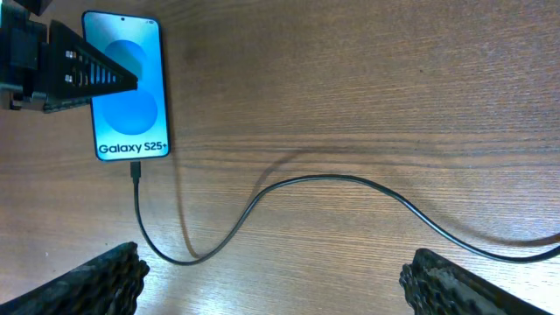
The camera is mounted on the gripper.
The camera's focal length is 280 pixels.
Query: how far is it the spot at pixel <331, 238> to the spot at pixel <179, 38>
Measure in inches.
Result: 10.8 inches
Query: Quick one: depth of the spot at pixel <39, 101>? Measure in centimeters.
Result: 23.6 centimeters
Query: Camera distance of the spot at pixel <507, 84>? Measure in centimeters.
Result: 21.4 centimeters
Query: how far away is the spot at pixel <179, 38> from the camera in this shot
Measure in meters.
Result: 0.324 meters
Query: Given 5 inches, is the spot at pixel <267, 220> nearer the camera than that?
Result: nope
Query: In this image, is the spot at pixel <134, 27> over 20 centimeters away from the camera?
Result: yep
